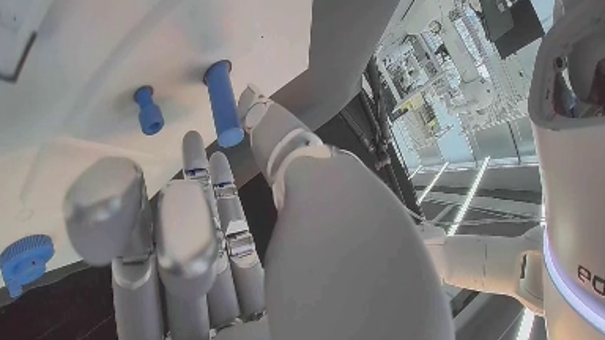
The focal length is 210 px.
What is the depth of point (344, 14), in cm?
17.6
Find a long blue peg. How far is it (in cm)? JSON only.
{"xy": [222, 103], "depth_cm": 12.2}
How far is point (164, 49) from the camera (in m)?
0.092
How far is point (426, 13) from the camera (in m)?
1.696
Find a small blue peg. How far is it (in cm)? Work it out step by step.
Pixel: (148, 106)
Edges: (140, 87), (155, 133)
Span in the image = √((155 - 140)² + (133 - 87)²) = 48 px
True span ≈ 2.5 cm
Depth = focal length × true span / span in the image = 210 × 2.5 / 48 = 10.9 cm
